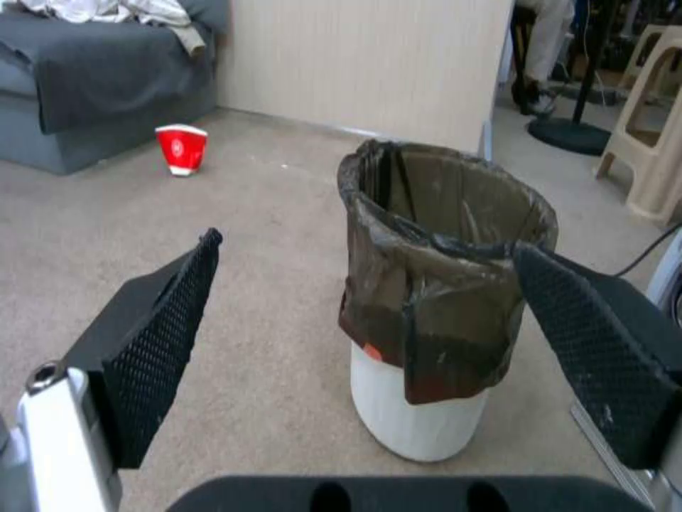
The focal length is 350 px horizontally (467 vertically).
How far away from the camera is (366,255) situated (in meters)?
0.37

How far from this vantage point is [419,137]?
1459mm

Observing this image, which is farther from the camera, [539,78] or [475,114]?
[539,78]

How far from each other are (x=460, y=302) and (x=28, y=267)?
0.79 metres

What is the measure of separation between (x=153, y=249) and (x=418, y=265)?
2.112ft

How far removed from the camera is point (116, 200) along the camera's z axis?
0.89 m

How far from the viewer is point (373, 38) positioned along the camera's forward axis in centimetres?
136.6

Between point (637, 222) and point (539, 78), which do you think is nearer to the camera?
point (637, 222)

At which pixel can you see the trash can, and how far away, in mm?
[440, 305], 343 mm

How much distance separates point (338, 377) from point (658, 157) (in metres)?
1.17

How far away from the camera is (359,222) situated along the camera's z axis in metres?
0.37

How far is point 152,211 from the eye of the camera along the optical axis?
0.87 m

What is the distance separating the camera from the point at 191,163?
40.84 inches

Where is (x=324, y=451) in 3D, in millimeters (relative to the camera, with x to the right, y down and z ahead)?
(-24, 189, 445)

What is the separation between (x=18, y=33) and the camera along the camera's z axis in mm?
874

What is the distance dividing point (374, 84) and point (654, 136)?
101.6 centimetres

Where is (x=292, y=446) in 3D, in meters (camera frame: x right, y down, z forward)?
(-0.065, 0.185, 0.447)

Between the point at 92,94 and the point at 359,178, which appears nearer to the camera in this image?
the point at 359,178
